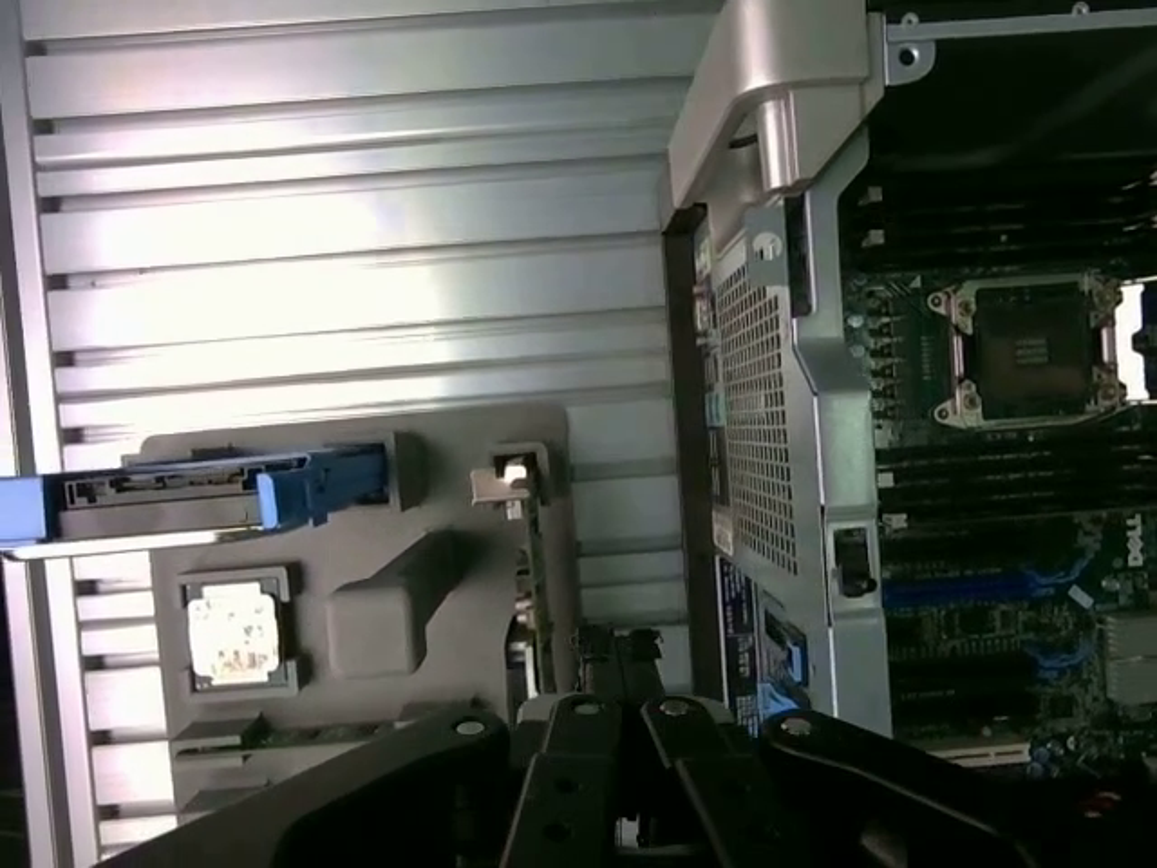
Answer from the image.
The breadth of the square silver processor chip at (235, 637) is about 0.045 meters.
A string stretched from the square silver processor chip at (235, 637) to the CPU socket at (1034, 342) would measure 0.423 meters.
